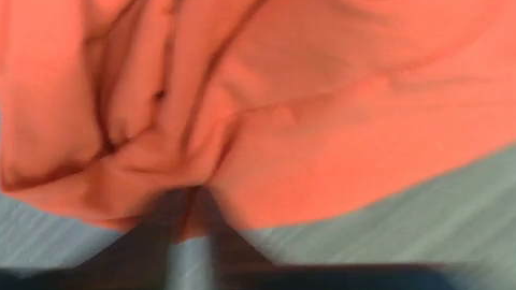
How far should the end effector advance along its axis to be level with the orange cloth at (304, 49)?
0.6in.
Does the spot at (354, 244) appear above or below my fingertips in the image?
Below.
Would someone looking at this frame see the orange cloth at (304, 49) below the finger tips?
No.
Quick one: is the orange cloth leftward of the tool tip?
No.
